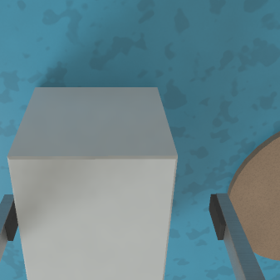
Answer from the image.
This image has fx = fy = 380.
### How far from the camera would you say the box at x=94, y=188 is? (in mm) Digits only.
133

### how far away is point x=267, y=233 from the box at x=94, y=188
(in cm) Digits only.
14.1

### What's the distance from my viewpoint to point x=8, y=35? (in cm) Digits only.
16.3

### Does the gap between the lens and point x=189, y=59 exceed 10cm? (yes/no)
yes

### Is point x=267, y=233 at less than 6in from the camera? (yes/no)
no

